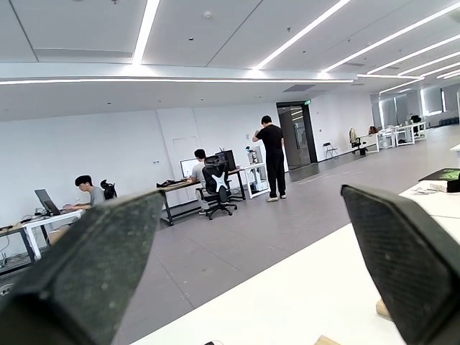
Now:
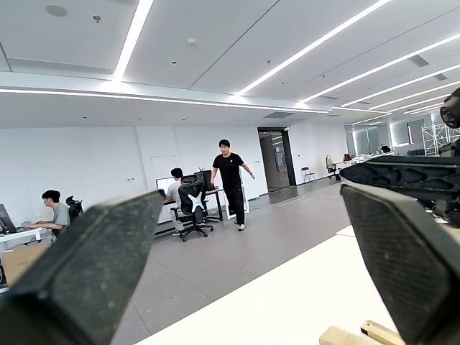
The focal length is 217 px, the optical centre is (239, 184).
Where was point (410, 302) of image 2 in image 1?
on the gripper
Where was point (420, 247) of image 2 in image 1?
on the gripper
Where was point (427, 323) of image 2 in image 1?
on the gripper
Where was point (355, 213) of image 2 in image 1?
on the gripper
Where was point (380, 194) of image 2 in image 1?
on the gripper
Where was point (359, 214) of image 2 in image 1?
on the gripper
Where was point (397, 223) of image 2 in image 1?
on the gripper
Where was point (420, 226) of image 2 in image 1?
on the gripper
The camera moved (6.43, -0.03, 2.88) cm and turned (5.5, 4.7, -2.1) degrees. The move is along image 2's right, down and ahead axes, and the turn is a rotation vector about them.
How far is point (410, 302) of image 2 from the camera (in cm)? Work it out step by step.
In image 1: it moves with the camera, so can't triangulate
Depth by eye ≈ 5.6 cm
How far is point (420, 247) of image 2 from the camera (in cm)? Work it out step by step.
In image 1: it moves with the camera, so can't triangulate
Depth by eye ≈ 5.2 cm
